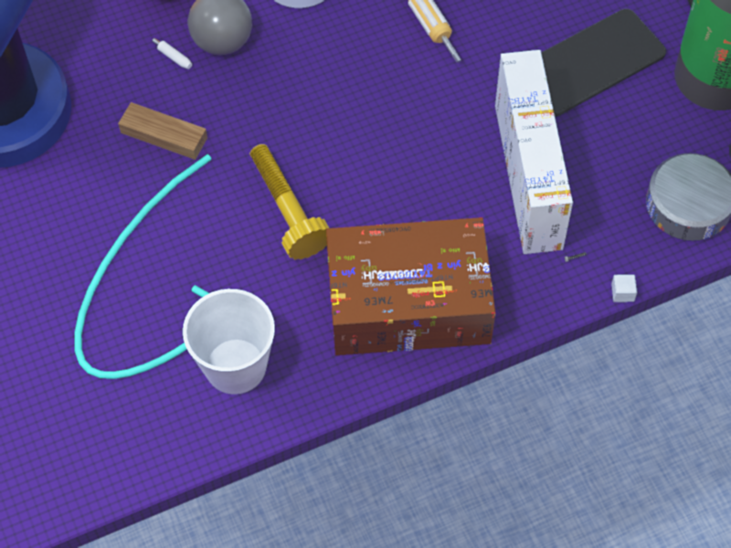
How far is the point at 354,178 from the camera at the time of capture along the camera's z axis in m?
1.586

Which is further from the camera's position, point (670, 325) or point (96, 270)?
point (670, 325)

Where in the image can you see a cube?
(624, 288)

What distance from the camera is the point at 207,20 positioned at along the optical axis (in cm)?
160.7

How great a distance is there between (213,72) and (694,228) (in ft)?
1.717

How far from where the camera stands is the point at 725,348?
8.201 ft

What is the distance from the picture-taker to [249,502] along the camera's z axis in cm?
238.4

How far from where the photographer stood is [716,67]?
156.0 centimetres

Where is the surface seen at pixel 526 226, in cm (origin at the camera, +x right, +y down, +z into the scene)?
(15.4, -4.6, 150.3)

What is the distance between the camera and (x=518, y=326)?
1506mm

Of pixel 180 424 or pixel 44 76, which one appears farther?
pixel 44 76

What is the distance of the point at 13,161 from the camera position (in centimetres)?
158.5

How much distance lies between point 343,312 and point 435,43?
0.372 m

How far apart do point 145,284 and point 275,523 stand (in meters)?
0.917

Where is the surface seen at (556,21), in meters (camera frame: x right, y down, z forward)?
(0.203, -0.270, 1.677)

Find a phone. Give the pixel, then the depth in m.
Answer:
(598, 58), 1.644 m

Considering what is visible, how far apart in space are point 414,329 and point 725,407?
1.133 m

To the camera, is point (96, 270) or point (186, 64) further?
point (186, 64)

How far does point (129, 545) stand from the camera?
2.353 metres
